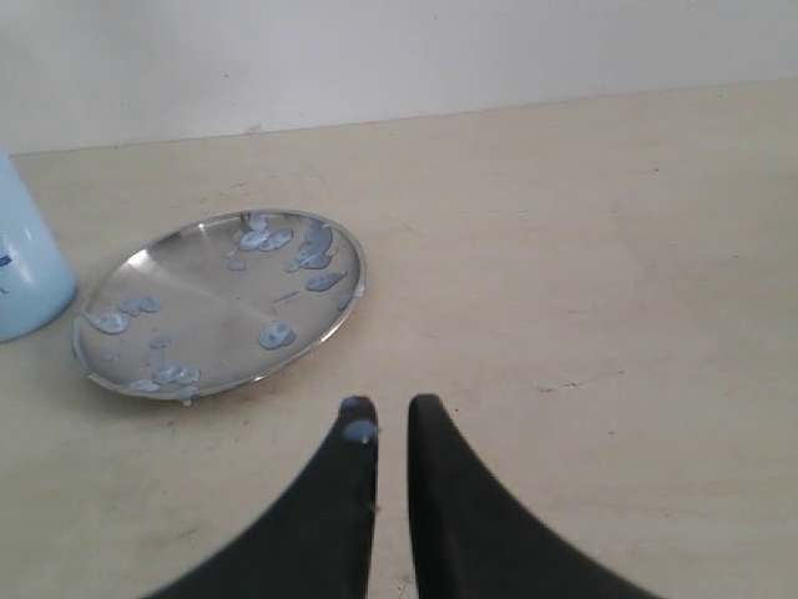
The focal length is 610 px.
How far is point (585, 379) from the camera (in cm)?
32.5
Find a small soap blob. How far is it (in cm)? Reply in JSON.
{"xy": [359, 432], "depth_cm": 10.0}
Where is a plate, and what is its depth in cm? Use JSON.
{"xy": [200, 306], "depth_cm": 41.8}
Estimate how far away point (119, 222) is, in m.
0.547
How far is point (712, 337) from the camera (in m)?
0.339
